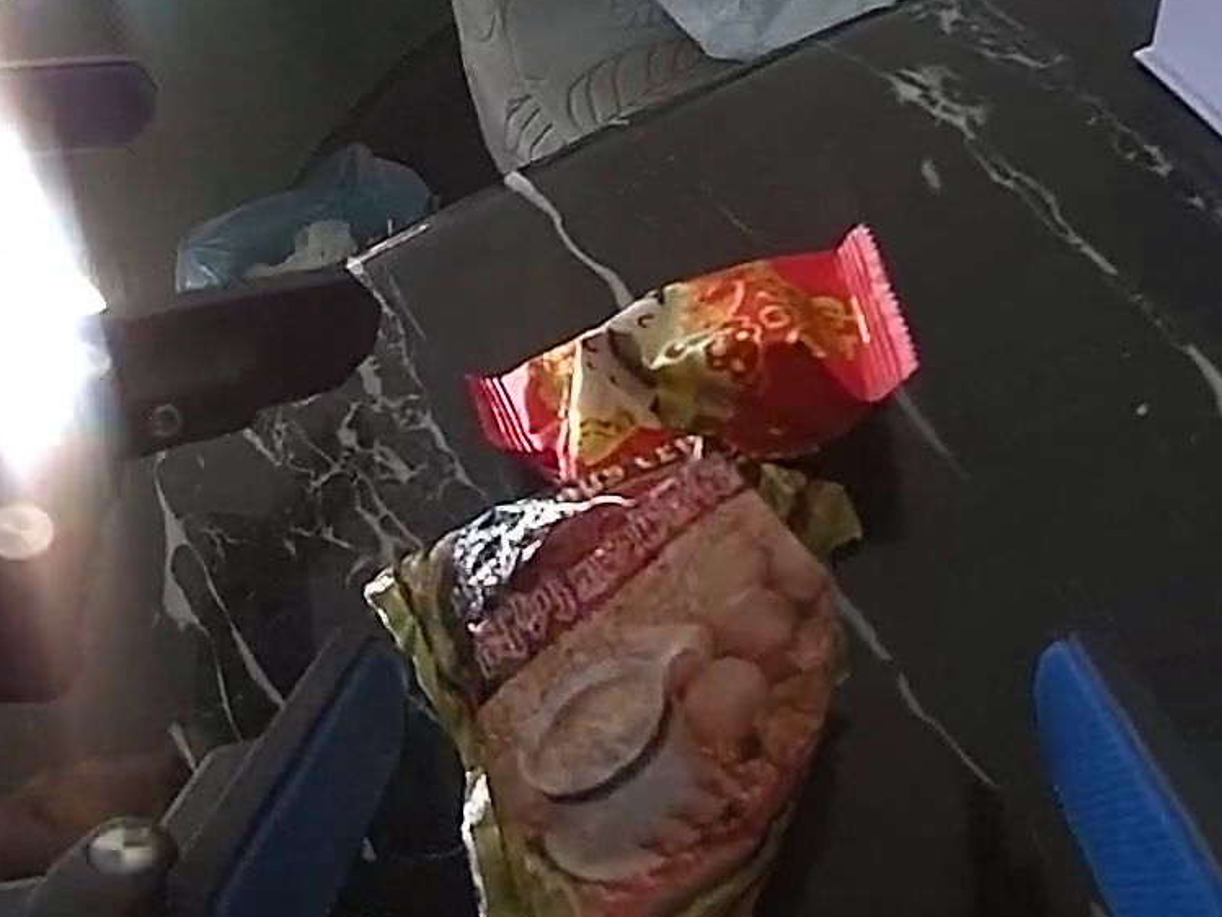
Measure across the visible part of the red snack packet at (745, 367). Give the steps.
Actual span ≈ 7.4 cm
Endpoints: (494, 441), (902, 321)
Apparent span = sqrt((902 - 494)^2 + (441 - 321)^2) = 425 px
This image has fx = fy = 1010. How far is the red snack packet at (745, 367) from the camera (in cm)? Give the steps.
Depth = focal length * actual span / apparent span = 1010 * 7.4 / 425 = 17.6 cm
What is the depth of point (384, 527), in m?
0.186
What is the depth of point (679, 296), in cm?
18.4
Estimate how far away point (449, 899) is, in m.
0.144
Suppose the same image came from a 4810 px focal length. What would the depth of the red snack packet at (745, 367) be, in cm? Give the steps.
Depth = focal length * actual span / apparent span = 4810 * 7.4 / 425 = 83.8 cm
